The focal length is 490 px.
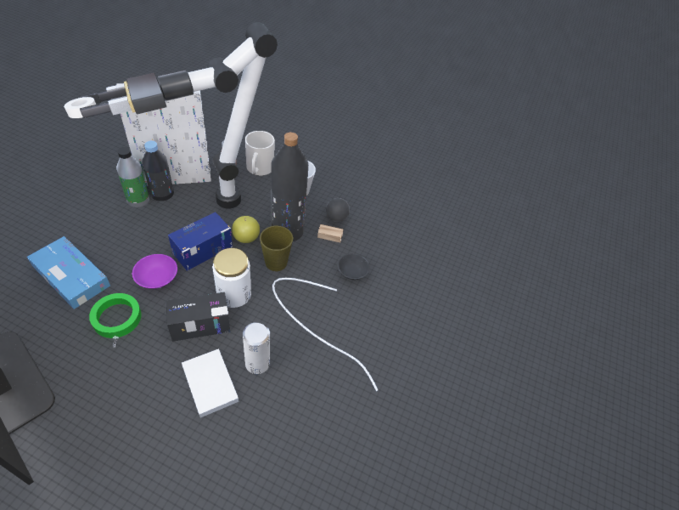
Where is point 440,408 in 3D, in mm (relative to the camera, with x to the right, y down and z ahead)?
(219, 330, 1047)

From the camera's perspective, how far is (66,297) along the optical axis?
107.8cm

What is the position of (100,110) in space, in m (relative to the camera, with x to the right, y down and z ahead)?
(-0.475, -0.288, 0.967)

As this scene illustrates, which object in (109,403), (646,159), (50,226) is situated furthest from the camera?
(646,159)

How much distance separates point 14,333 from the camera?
104.0cm

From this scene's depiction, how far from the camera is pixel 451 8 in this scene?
234.3cm

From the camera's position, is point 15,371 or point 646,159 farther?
point 646,159

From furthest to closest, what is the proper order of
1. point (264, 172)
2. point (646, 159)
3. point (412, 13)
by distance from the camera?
1. point (412, 13)
2. point (646, 159)
3. point (264, 172)

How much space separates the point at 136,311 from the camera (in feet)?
3.573

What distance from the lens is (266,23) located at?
6.735ft

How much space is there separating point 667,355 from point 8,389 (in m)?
1.482

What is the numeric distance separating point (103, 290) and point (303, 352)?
1.624 feet

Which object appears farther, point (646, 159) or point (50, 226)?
point (646, 159)

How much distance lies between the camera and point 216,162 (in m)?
1.259

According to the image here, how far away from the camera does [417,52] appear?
2034mm

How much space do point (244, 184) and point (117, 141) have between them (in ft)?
1.397

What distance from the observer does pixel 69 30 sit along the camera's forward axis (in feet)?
6.073

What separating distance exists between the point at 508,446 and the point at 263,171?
3.177 feet

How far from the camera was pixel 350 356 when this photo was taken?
1098mm

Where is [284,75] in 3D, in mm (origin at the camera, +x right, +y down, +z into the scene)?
(-204, -670, 1813)

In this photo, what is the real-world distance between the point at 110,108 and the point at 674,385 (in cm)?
139.0

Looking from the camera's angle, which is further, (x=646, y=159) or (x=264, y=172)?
(x=646, y=159)

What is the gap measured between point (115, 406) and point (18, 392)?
191mm
